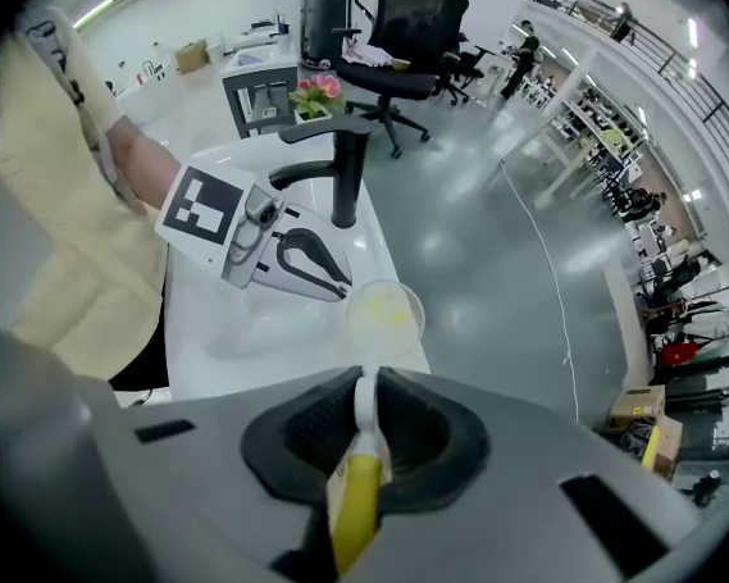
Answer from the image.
> farther from camera: pixel [265, 319] or pixel [551, 240]?
pixel [551, 240]
> Depth estimate for pixel [350, 105], please. (in millimetres) Number only.
1049
> Give me the range from the camera to pixel [303, 341]. (in millimetres) Number only.
276
